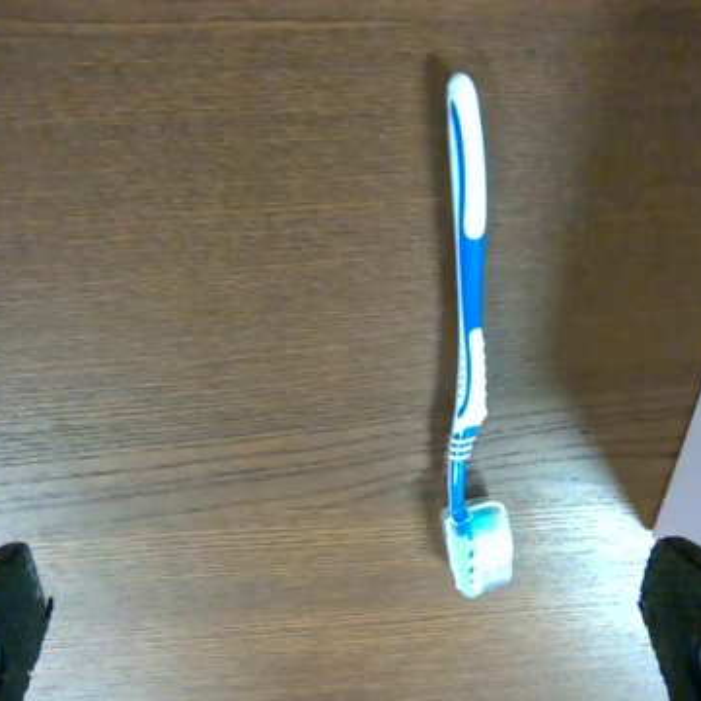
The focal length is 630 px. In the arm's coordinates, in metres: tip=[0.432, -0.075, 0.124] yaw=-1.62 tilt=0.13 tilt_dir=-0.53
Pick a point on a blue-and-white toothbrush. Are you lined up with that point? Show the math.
Blue-and-white toothbrush: at (476, 532)
Where the gripper would land: (325, 321)
Gap right in the picture ≈ 0.056 m
Gap up in the picture ≈ -0.080 m
Picture right, in the arm's axes = (cos(yaw), sin(yaw)) = (cos(-1.62), sin(-1.62)) = (-0.049, -0.999)
Picture up, in the arm's axes = (-sin(yaw), cos(yaw)) = (0.999, -0.049)
Move = gap right · picture right + gap up · picture up = 0.056 · (-0.049, -0.999) + (-0.080) · (0.999, -0.049) = (-0.083, -0.052) m
New position = tip + move = (0.432, -0.075) + (-0.083, -0.052) = (0.349, -0.127) m
Distance to move = √((-0.083)² + (-0.052)²) = 0.098 m
Lined up (within 0.02 m)? 0.098 ≥ 0.02, so no
